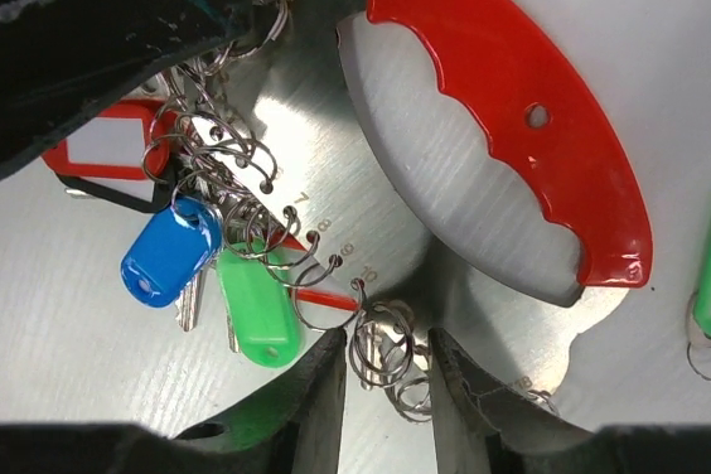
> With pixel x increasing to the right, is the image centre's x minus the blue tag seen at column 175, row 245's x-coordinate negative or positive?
positive
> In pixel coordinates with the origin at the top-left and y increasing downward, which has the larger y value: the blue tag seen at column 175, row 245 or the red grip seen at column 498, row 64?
the blue tag
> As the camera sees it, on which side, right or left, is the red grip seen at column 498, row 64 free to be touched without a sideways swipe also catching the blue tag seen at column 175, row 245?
right
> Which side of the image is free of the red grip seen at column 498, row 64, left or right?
left
